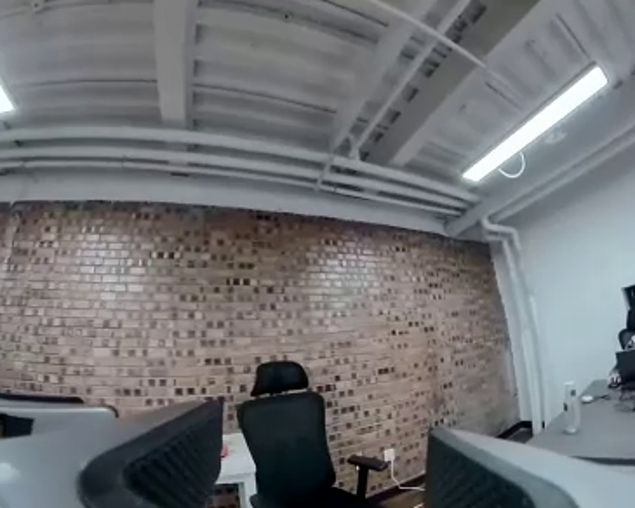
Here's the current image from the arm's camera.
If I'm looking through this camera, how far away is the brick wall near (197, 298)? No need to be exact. 1.6 m.
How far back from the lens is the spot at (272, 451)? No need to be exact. 1.1 m.
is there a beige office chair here No.
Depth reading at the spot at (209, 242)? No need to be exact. 1.7 m.
